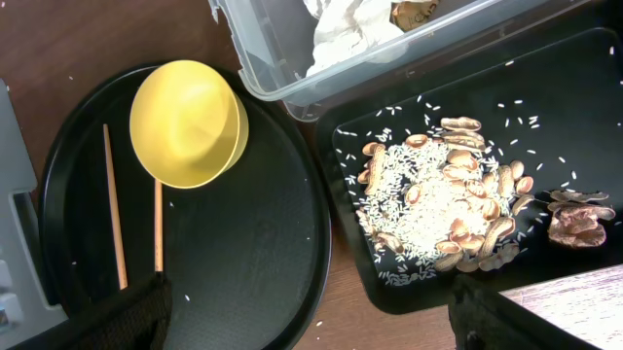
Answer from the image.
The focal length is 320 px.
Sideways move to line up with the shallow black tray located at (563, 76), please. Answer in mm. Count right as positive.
+212
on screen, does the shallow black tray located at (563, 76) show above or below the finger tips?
above
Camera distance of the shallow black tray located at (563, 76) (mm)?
262
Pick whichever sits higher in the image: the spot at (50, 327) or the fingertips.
the fingertips
